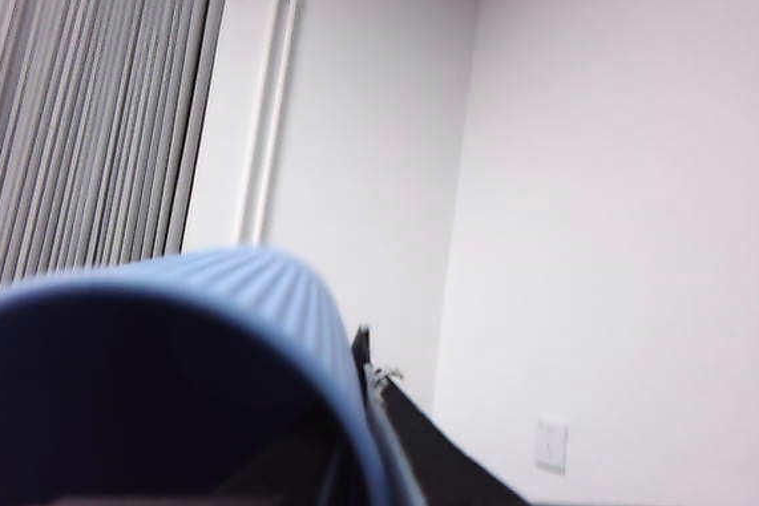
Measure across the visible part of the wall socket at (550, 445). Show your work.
Actual span ≈ 10.0 cm
Opposite edges: (549, 470), (552, 422)
Span in pixels = sqrt((552 - 549)^2 + (470 - 422)^2) = 48 px
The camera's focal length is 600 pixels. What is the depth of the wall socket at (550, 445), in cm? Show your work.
Distance = focal length * actual span / span in pixels = 600 * 10.0 / 48 = 125.0 cm
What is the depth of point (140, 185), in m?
1.623
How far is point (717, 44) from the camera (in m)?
1.084
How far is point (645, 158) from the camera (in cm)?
117.8
